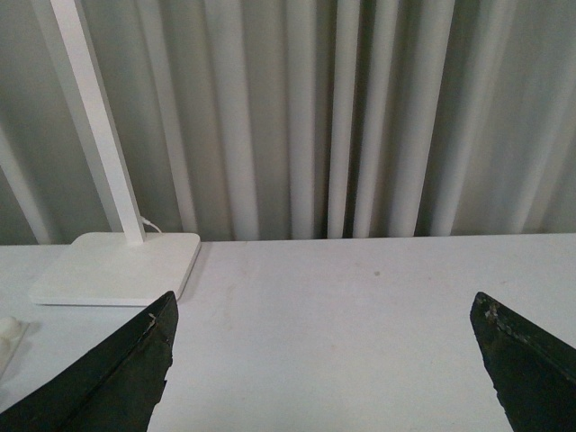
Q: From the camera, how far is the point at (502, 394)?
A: 8.7 centimeters
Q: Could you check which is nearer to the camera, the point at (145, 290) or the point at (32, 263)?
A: The point at (145, 290)
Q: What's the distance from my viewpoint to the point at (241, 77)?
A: 51.8 centimeters
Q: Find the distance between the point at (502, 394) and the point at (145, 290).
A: 47.6 centimeters
